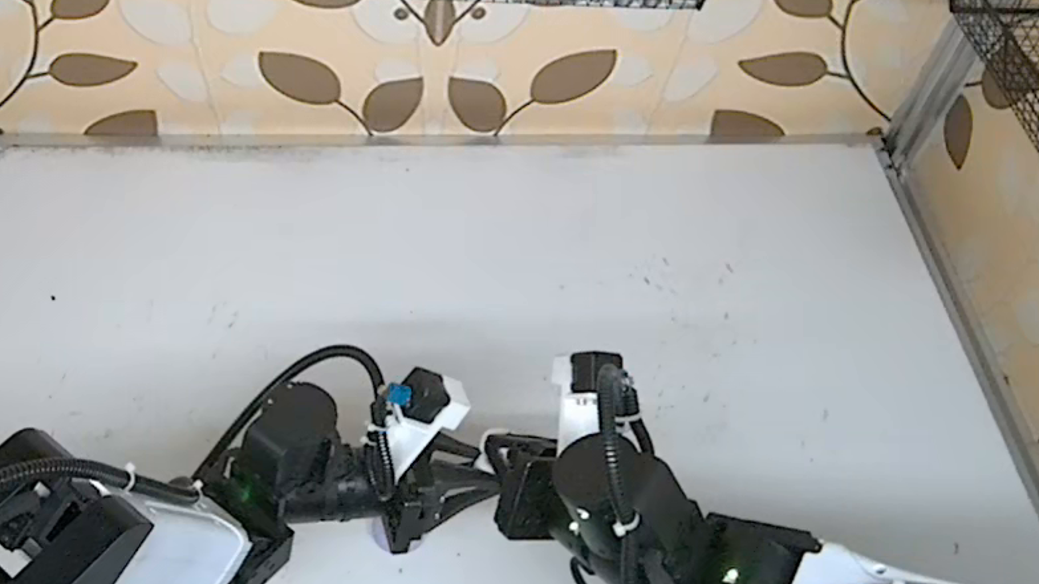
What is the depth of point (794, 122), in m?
1.24
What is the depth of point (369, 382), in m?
0.75
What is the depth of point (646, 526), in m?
0.58
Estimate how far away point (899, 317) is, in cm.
105.9
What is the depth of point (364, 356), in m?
0.77
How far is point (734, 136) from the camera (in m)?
1.26
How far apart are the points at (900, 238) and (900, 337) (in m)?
0.15
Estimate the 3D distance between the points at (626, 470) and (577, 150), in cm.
68.1
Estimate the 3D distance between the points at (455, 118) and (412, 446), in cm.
59.3
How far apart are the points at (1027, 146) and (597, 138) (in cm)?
51.6
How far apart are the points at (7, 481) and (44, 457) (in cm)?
6.2
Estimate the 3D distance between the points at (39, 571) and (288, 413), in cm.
25.1
